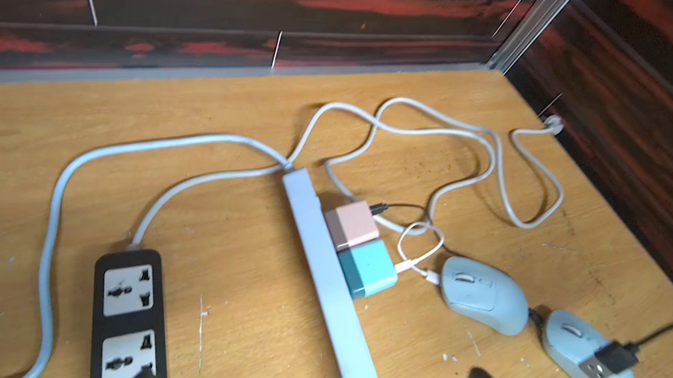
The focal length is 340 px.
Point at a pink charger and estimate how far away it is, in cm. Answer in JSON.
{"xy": [353, 228], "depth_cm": 31.8}
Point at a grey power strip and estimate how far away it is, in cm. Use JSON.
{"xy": [338, 305], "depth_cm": 28.8}
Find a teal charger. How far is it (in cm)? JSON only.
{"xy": [367, 266], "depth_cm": 30.1}
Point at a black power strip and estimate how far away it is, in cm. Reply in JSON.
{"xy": [127, 300], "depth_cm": 25.6}
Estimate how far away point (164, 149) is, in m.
0.367
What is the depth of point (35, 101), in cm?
35.4
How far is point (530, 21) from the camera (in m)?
0.631
